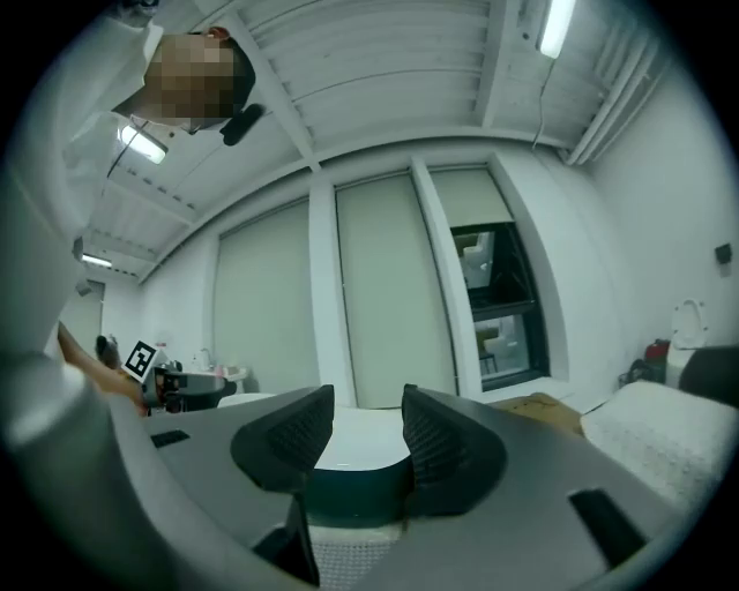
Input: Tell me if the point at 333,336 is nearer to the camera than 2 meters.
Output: yep
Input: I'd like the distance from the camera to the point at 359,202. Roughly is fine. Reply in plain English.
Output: By my estimate, the point at 359,202 is 1.6 meters from the camera.
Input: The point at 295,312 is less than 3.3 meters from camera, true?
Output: yep
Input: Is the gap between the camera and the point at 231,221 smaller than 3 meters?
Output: yep
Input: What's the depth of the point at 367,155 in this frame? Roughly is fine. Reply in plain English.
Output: In this image, the depth of the point at 367,155 is roughly 1.5 meters.
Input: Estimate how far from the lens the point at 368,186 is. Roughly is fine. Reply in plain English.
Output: In camera coordinates, the point at 368,186 has a depth of 1.6 meters.
